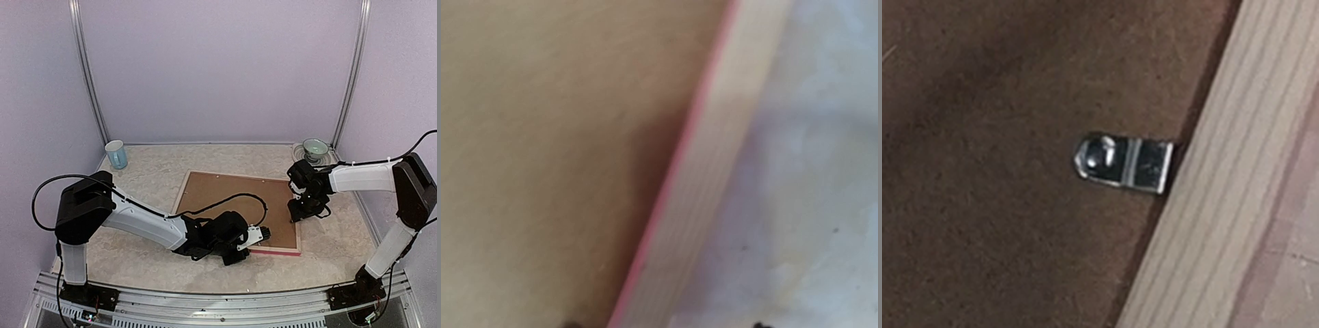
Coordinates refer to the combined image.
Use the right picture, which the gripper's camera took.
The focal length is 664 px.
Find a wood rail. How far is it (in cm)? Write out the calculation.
Pixel: (1273, 60)
Edges: (1215, 74), (1307, 108)
Apparent span = sqrt((1307 - 1215)**2 + (108 - 74)**2) = 98 px
True span ~ 1.6 cm
Distance from the camera = focal length * true span / apparent span = 664 * 1.6 / 98 = 10.8 cm
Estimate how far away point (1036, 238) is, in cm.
10.8
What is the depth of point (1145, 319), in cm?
9.7
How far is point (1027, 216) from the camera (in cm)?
11.0
